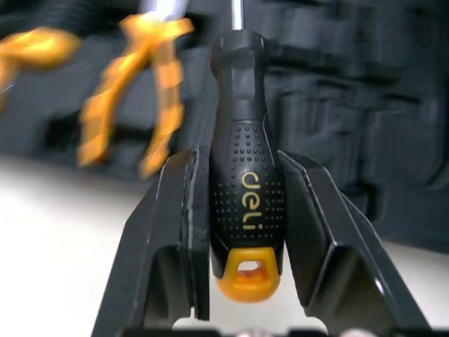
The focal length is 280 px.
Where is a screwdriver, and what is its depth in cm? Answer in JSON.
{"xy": [247, 196], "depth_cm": 7.3}
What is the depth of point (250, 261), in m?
0.073
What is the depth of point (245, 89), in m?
0.085
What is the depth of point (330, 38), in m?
0.162
